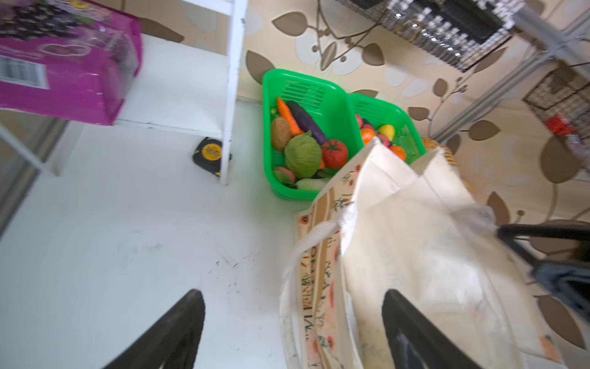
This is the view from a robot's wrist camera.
**Question:** Q: how far are the fingertips from the ribbed round cabbage located at column 303, row 155? Answer in centimetres.
**Answer:** 39.1cm in a straight line.

